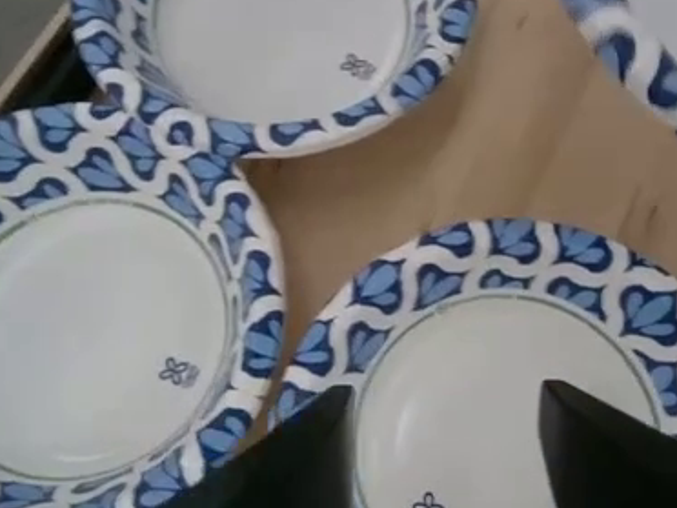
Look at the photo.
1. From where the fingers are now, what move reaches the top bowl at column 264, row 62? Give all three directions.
Left 0.076 metres, then up 0.071 metres, then forward 0.233 metres
